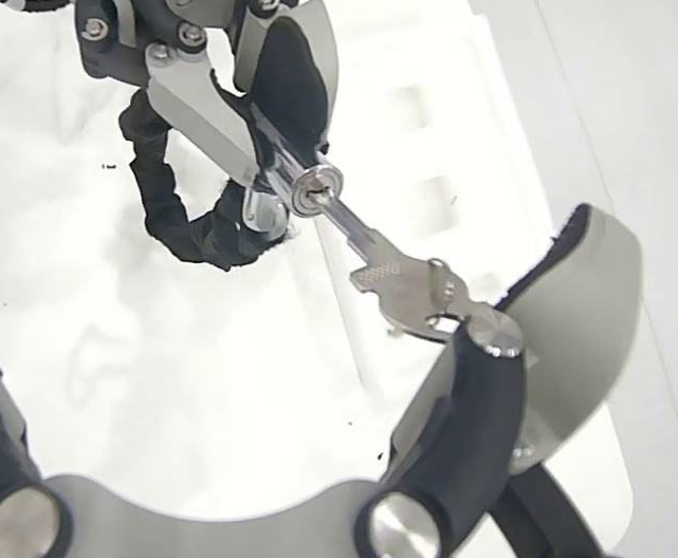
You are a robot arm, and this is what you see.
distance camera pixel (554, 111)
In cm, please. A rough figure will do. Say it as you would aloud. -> One hundred twenty-eight centimetres
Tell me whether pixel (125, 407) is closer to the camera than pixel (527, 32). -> Yes
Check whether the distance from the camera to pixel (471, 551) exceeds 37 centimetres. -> Yes
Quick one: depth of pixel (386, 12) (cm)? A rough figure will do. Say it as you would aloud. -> Forty-seven centimetres
